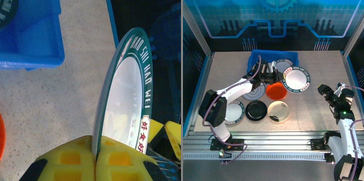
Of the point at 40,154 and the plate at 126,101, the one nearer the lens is the plate at 126,101.
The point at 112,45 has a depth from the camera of 577 mm.
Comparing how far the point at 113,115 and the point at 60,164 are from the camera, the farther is the point at 113,115.
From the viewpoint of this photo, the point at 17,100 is 249 mm away.
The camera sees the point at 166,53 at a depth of 560 mm.
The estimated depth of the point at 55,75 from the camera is 323 mm.
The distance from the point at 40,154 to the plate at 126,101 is 199 mm.
